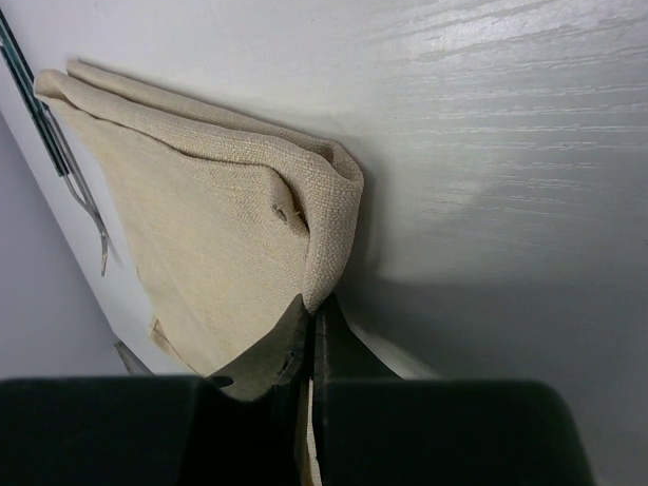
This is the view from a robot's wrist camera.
- range to the spot at pixel 639,96: 62 mm.
- range to the cloth at pixel 212,235: 190 mm.
- range to the spot at pixel 216,75: 148 mm.
- range to the spot at pixel 451,198: 96 mm.
